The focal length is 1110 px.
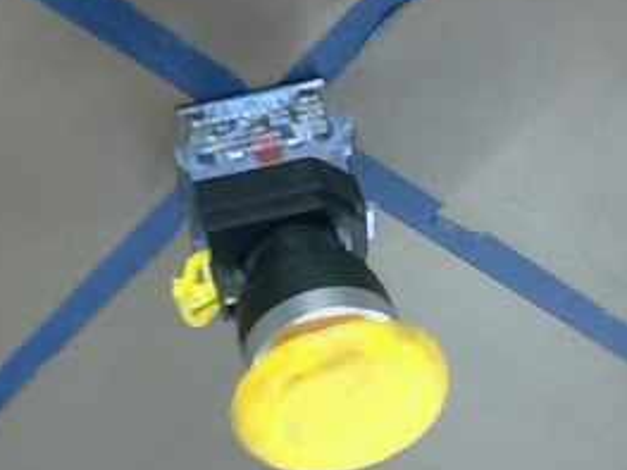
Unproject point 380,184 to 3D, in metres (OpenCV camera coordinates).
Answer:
(0.015, -0.011, 0.248)

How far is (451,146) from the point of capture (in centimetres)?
24.4

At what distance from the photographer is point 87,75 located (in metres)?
0.215

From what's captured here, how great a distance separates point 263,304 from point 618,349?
0.145 metres

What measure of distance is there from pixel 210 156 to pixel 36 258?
5.4cm

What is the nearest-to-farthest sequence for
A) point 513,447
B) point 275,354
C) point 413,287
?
1. point 275,354
2. point 413,287
3. point 513,447

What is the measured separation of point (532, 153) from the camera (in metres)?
0.250

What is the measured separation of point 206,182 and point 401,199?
5.7 centimetres

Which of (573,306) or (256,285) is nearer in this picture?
(256,285)

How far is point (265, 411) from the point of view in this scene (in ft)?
0.603

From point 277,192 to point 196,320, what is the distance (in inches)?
1.39

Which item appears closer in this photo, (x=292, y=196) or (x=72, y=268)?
(x=292, y=196)

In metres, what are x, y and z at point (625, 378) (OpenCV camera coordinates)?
(0.083, 0.038, 0.310)

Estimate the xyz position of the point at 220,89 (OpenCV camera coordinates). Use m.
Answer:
(-0.019, -0.029, 0.223)

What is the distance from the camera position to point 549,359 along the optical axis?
0.979ft

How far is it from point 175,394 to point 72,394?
0.026 m

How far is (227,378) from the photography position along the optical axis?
28.1cm

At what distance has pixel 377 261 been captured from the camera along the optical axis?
0.264 metres

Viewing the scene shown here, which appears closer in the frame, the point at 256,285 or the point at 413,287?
the point at 256,285

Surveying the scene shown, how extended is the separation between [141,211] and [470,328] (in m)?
0.093

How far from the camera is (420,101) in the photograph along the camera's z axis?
0.771ft

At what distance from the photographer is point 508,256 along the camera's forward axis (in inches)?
10.66

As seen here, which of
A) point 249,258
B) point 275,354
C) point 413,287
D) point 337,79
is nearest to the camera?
point 275,354
